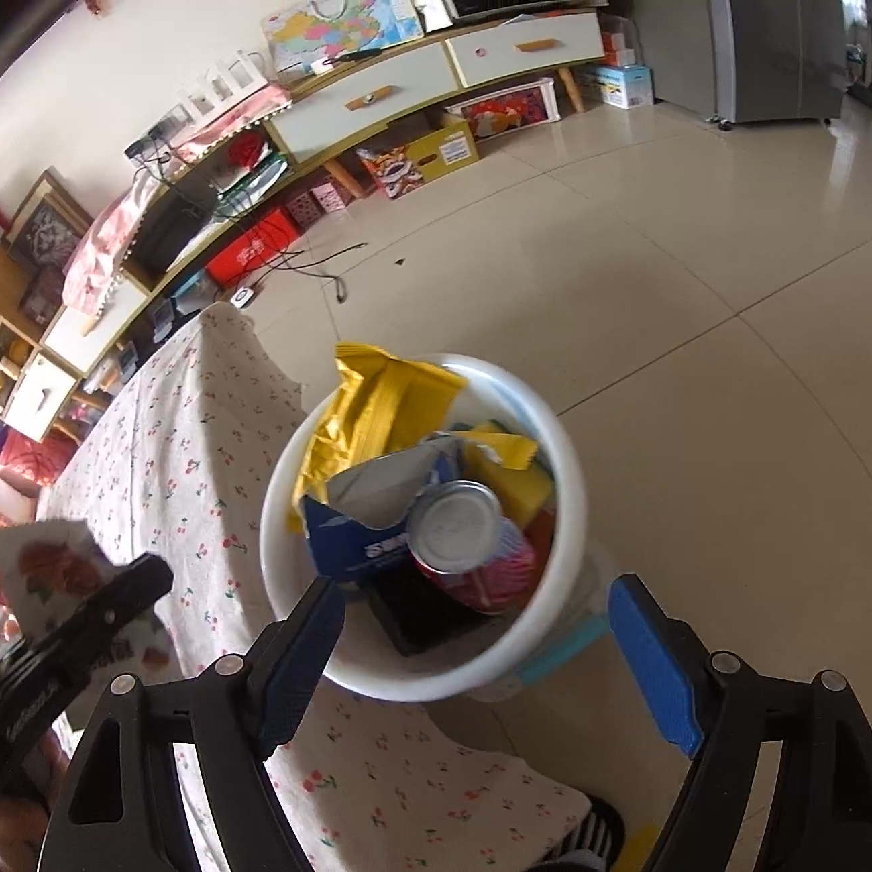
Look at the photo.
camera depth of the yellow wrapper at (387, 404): 223 mm.
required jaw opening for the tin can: 52 mm.
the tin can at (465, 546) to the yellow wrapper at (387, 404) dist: 88 mm.
